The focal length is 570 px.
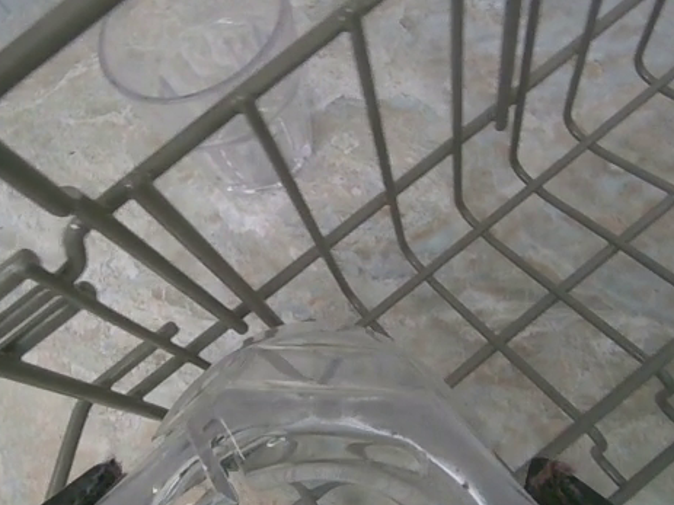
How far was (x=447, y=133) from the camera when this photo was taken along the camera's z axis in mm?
297

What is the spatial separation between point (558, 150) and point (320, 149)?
0.118 metres

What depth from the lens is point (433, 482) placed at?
10.0 cm

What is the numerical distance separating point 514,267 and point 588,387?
0.060m

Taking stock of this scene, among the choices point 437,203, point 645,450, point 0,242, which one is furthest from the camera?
point 0,242

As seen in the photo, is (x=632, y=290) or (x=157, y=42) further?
(x=157, y=42)

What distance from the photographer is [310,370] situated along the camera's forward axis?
0.116m

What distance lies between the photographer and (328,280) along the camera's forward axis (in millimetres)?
275

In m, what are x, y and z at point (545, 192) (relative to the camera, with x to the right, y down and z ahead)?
(0.095, -0.027, 0.268)

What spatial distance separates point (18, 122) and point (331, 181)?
0.216 metres

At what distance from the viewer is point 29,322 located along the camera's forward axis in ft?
0.443

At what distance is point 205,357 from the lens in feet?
0.874

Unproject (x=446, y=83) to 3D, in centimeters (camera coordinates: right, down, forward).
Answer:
(5.7, -8.9, 31.0)

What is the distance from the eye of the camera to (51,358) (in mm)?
284

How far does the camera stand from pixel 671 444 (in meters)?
0.219

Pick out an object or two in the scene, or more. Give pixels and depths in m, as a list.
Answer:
- faceted cup (319, 432): 0.105 m

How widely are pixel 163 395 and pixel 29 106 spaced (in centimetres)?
22.5

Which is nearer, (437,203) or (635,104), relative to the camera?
(635,104)
